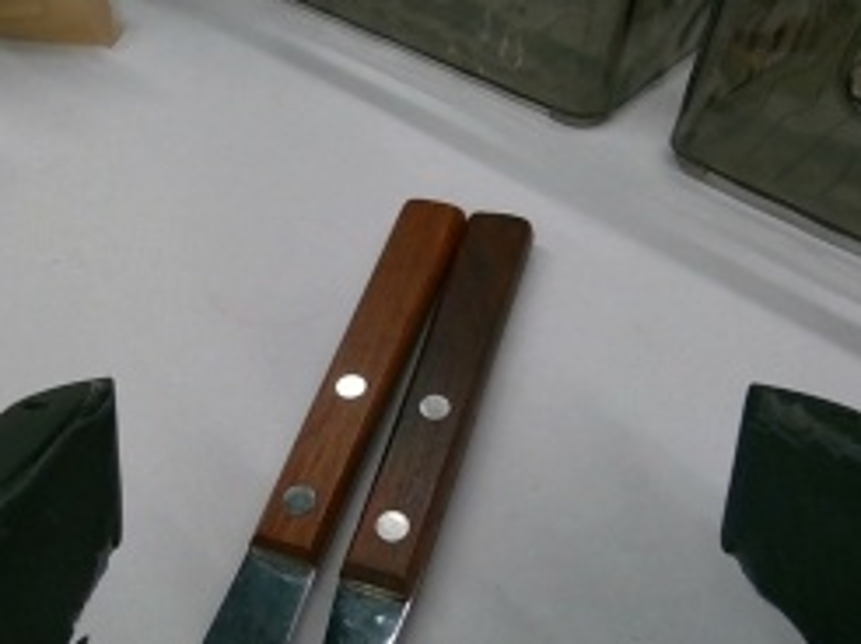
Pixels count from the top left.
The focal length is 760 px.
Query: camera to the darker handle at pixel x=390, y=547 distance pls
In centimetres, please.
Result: About 12.9 cm
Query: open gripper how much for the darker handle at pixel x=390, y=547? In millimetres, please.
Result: About 14 mm
